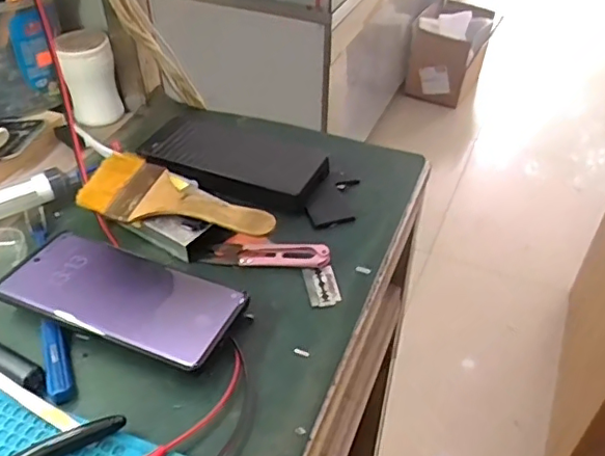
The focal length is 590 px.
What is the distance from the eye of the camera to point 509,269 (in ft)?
5.291

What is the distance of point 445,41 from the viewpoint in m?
2.021

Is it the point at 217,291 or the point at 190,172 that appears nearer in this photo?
the point at 217,291

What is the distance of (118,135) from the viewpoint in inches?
22.99

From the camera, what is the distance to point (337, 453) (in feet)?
1.668

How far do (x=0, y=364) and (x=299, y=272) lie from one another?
0.212 meters

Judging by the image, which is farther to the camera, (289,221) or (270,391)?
(289,221)

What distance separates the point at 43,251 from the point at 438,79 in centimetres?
188.4

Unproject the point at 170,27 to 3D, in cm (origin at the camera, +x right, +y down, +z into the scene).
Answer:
(-31.4, -47.7, 139.8)

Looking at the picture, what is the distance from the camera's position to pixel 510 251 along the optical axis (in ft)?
5.241

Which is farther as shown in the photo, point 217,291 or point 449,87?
point 449,87

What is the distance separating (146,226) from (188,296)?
0.090m

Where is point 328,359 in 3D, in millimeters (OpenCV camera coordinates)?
(17, 87, 388)

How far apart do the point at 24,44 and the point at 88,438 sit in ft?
1.251

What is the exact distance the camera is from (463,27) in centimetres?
201.9

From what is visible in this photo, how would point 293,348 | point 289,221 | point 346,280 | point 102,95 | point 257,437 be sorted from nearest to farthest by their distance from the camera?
point 257,437, point 293,348, point 346,280, point 289,221, point 102,95

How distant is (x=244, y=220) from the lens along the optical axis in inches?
17.79

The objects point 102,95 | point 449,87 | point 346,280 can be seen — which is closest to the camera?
point 346,280

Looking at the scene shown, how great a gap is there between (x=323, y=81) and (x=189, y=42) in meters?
0.388

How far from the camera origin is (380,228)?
0.484 metres

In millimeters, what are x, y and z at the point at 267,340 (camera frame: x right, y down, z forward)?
(-24, 78, 405)

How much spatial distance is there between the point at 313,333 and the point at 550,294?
1148 millimetres

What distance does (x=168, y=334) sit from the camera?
0.390 m
